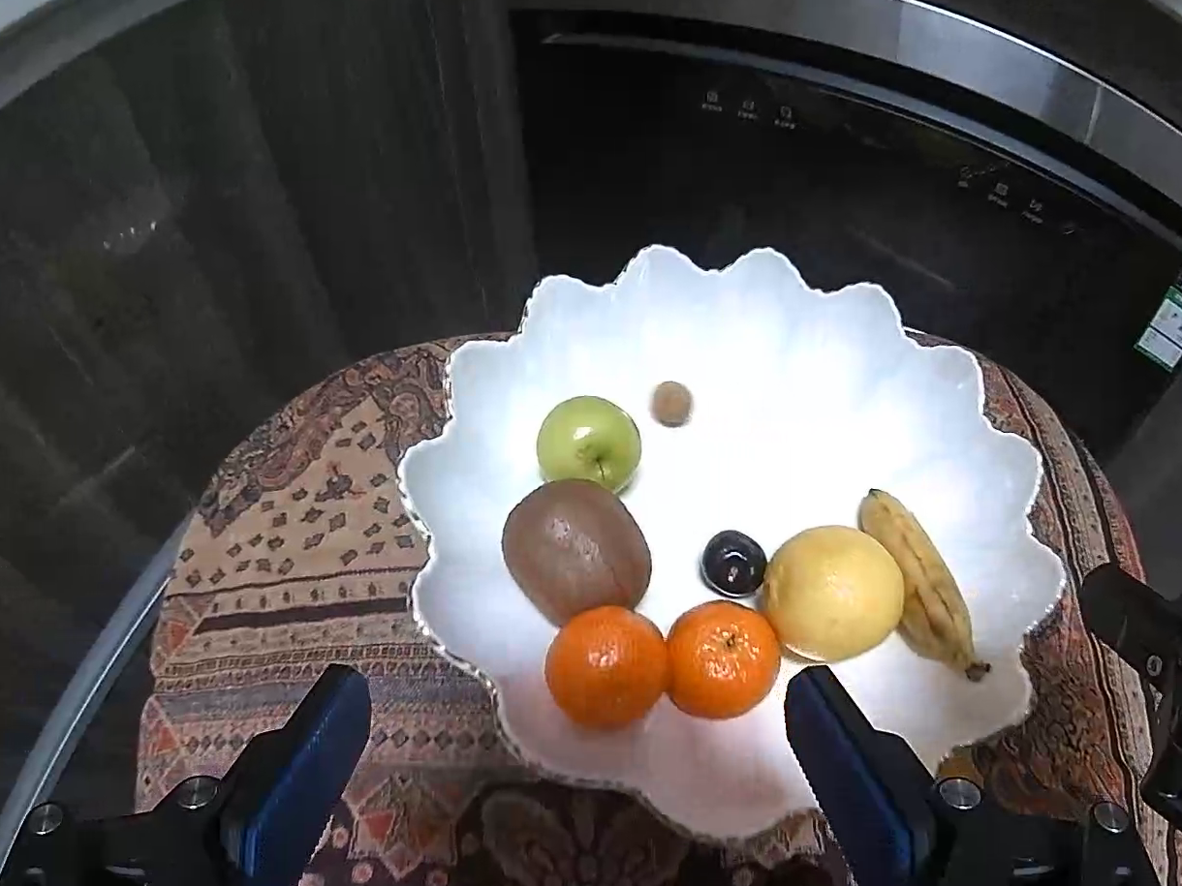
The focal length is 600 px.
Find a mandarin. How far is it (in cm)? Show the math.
Location: (608, 664)
Opposite edges: (563, 711), (652, 622)
Apparent size = √((652 - 563)² + (711 - 622)²) = 126 px
Actual size ≈ 4.5 cm
Depth = focal length × actual size / apparent size = 600 × 4.5 / 126 = 21.4 cm
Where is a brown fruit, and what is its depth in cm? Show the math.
Location: (575, 550)
Opposite edges: (521, 590), (631, 516)
Apparent size = √((631 - 521)² + (590 - 516)²) = 133 px
Actual size ≈ 5.2 cm
Depth = focal length × actual size / apparent size = 600 × 5.2 / 133 = 23.5 cm
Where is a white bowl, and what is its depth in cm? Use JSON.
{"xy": [818, 407], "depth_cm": 29.7}
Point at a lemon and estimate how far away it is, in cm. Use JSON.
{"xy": [834, 590], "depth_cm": 20.6}
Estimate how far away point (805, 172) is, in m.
0.362
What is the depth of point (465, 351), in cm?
25.8
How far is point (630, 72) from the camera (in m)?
0.357
